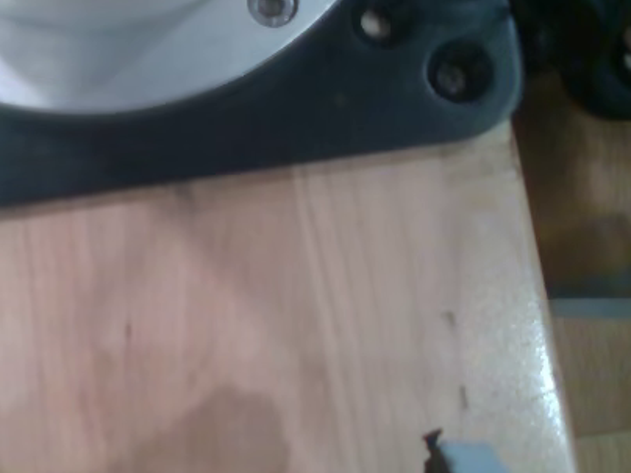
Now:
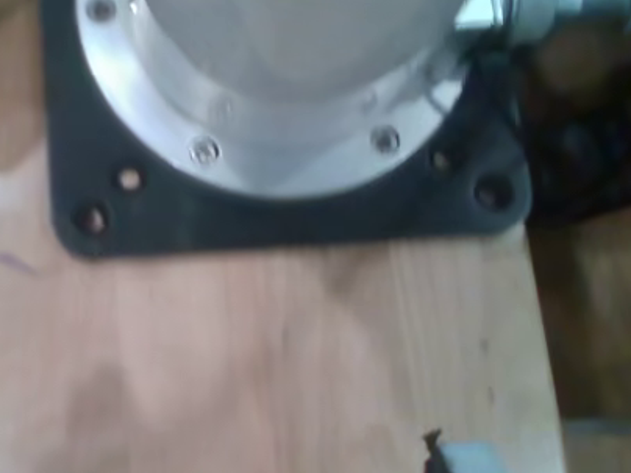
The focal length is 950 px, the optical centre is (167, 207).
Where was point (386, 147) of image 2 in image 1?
[276, 13]
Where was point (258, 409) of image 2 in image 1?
[91, 457]
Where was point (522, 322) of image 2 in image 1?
[509, 280]
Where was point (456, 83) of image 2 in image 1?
out of view
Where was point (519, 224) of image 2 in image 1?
[503, 120]
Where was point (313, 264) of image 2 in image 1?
[168, 212]
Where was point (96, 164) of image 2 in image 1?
out of view
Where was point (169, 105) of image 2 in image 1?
out of view
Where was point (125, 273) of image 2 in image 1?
out of view
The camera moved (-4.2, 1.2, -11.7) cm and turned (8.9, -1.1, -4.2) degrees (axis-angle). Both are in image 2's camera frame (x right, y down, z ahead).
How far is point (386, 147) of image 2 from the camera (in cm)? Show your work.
In image 1: (276, 13)
Lens distortion: small
Corrected for the turn = (276, 13) rotated by (-8.9, 1.1, 4.2) degrees = (301, 172)
Parallax in x = 301 - 386 = -85 px
Pixels from centre = 301 - 167 = 134 px
Depth = (focal length * move right - pixels from centre * move ahead) / parallax = (950 * (-4.2) - 134 * (-11.7)) / (-85) = (-3990 - (-1567.8)) / (-85) = -2422.2 / (-85) = 28.5 cm
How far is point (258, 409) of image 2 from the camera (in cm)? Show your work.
In image 1: (91, 457)
Lens distortion: small
Corrected for the turn = (91, 457) rotated by (-8.9, 1.1, 4.2) degrees = (81, 616)
Parallax in y = 616 - 409 = 207 px
Pixels from centre = 616 - 207 = 409 px
Depth = (focal length * move down - pixels from centre * move ahead) / parallax = (950 * 1.2 - 409 * (-11.7)) / 207 = (1140 - (-4785.3)) / 207 = 5925.3 / 207 = 28.6 cm
